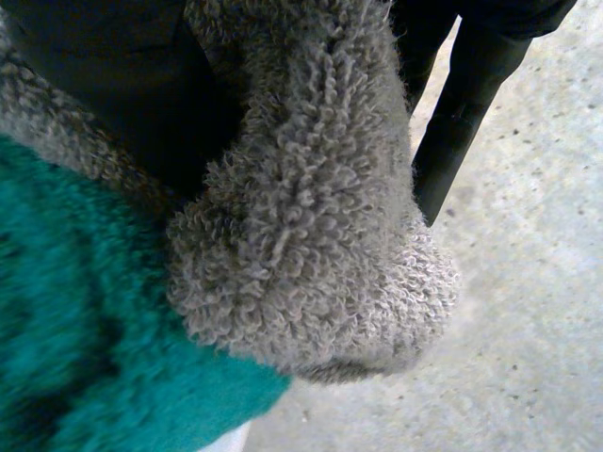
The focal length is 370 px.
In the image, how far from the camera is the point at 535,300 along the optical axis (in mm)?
499

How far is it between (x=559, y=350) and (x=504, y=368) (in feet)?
0.252

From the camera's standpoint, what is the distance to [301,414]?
506mm

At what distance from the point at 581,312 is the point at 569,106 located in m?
0.280

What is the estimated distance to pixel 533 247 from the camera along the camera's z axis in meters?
0.501

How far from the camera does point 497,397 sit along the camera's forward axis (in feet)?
1.631

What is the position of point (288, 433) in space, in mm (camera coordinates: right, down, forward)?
(-13, 290, 507)

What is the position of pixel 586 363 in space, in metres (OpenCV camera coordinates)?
(0.387, 0.190, 0.494)

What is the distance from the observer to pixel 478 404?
19.61 inches

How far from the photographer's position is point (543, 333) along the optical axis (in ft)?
1.631

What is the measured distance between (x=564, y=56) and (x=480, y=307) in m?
0.364

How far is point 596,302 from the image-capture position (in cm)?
49.5

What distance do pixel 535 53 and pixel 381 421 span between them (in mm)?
550

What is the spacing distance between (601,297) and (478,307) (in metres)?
0.165

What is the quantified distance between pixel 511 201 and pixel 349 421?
0.373m

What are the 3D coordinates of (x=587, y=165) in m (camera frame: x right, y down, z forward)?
(0.394, -0.079, 0.501)

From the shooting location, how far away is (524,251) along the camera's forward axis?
0.501 metres

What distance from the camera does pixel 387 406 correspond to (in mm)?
503
